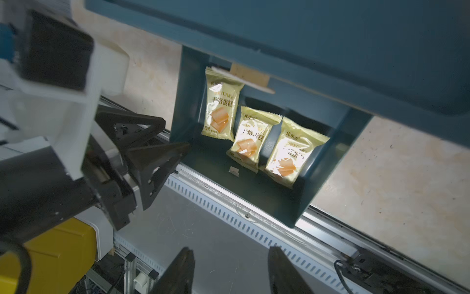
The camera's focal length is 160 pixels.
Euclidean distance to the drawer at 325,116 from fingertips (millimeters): 175
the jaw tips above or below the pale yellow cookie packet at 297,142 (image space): below
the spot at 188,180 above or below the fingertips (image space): above
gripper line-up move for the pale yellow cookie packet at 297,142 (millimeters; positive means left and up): (-74, +7)
